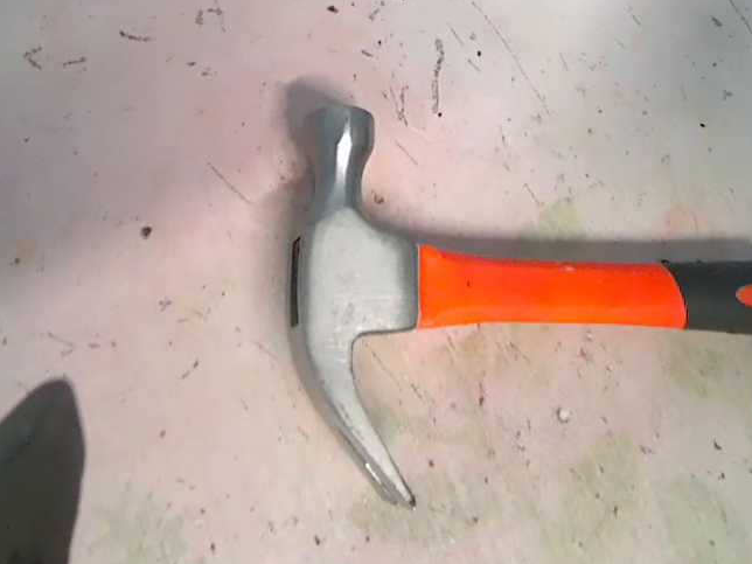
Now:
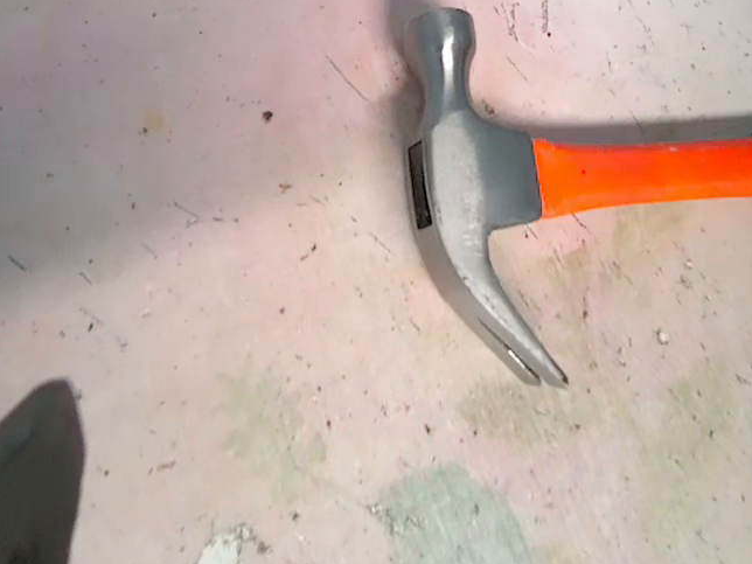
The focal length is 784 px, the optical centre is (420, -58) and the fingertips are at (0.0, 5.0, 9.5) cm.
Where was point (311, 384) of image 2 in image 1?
[193, 508]
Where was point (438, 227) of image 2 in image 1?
[306, 331]
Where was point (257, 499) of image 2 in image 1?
out of view
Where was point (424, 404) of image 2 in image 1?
[313, 515]
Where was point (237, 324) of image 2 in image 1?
[115, 453]
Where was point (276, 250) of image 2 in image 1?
[156, 371]
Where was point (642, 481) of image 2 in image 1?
out of view
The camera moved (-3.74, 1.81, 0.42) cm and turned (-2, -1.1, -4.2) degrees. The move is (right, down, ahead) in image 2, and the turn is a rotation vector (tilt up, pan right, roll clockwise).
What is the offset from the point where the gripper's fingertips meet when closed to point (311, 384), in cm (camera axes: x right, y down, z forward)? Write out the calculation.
Match in image 1: (193, 508)
Lens distortion: small
Corrected for the turn = (193, 508) rotated by (2, 1.1, 4.2) degrees = (176, 447)
Disparity in x = 176 − 311 = -135 px
Pixels from centre = 176 − 420 = -244 px
Depth = (focal length × move right − pixels from centre × move ahead) ÷ disparity = (784 × (-3.74) − (-244) × 0.42) ÷ (-135) = (-2932.16 − (-102.48)) ÷ (-135) = -2829.68 ÷ (-135) = 21.0 cm
Right of the camera ≈ -2.9 cm
Down from the camera ≈ 11.0 cm
Offset = (right, down, depth) − fingertips = (-2.9, 11.0, 21.0) − (0.0, 5.0, 9.5) = (-2.9, 6.0, 11.5) cm
Between the fingers? no
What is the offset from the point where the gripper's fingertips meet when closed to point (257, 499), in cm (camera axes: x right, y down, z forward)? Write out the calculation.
Match in image 1: out of view, so can't triangulate
Depth by eye ≈ 19.7 cm
Right of the camera ≈ -4.1 cm
Down from the camera ≈ 13.0 cm
Offset = (right, down, depth) − fingertips = (-4.1, 13.0, 19.7) − (0.0, 5.0, 9.5) = (-4.1, 8.0, 10.2) cm
Between the fingers? no
